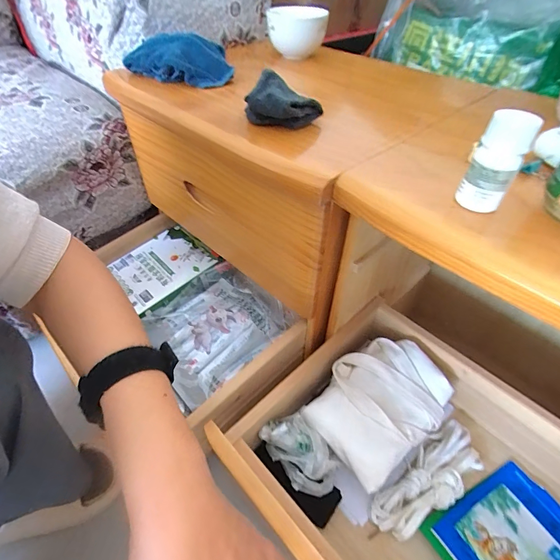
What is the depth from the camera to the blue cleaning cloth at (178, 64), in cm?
47.9
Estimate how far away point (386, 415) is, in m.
0.41
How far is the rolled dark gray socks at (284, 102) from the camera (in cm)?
37.2
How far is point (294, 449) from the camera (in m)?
0.38
